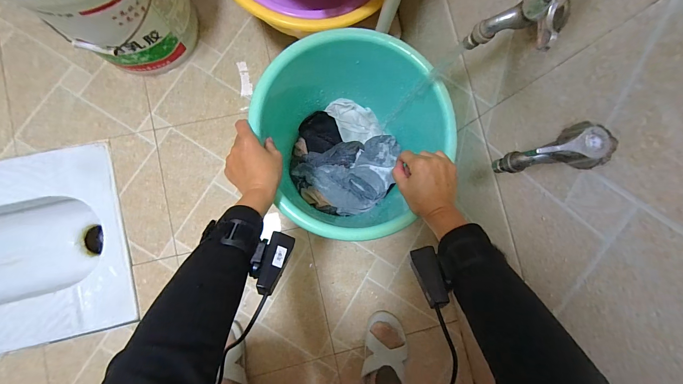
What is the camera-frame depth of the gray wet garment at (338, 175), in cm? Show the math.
Edge pixels: (293, 181), (400, 149)
Actual span parallel to the image plane ≈ 24.1 cm
Apparent span = √((400 - 293)² + (181 - 149)²) = 112 px
Focal length ≈ 290 px
Depth = focal length × actual span / apparent span = 290 × 24.1 / 112 = 62.4 cm
